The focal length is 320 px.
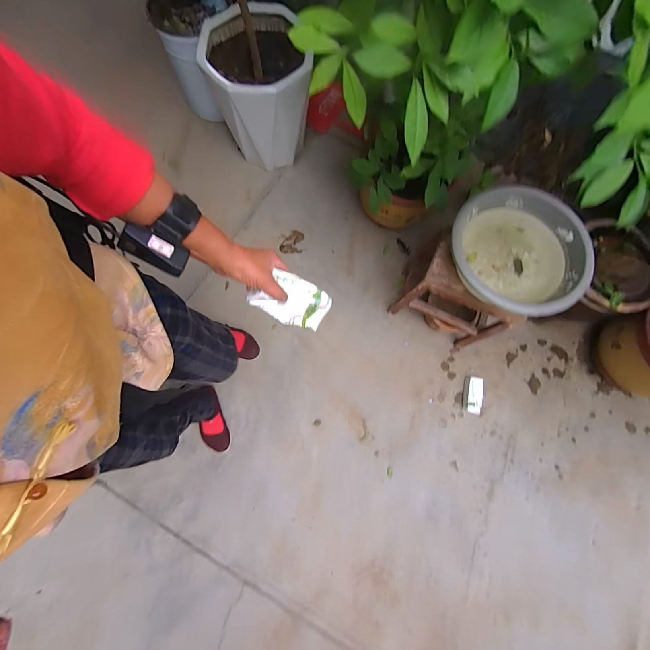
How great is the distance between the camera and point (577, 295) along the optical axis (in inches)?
29.86

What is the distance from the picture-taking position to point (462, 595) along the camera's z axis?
1022 millimetres

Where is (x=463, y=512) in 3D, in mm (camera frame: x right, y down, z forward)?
(473, 637, 1083)

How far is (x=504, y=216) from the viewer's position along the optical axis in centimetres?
86.1

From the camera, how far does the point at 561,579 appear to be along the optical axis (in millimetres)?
1043

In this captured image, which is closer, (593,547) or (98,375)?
(98,375)

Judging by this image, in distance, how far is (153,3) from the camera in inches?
43.56

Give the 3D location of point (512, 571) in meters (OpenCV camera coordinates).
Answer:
(0.615, 0.809, 1.046)

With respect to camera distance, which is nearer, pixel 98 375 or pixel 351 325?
pixel 98 375

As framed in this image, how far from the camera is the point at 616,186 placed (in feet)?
1.576

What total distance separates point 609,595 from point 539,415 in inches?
23.19

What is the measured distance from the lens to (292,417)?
113.9 cm

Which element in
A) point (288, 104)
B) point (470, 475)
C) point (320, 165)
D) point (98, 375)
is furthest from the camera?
point (320, 165)

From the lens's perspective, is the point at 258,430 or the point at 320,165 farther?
the point at 320,165

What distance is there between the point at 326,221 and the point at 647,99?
110.0cm

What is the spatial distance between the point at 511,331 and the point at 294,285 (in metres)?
1.080

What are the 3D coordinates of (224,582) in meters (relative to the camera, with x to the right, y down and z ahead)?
(-0.318, 0.815, 1.007)

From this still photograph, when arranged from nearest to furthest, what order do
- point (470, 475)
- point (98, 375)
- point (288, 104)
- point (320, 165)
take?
point (98, 375) < point (288, 104) < point (470, 475) < point (320, 165)

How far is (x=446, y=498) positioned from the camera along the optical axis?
3.551 ft

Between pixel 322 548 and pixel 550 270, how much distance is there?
107.3 centimetres

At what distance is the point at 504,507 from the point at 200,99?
1957 millimetres

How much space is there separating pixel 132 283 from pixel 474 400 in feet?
3.661

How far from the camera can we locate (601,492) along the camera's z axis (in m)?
1.109
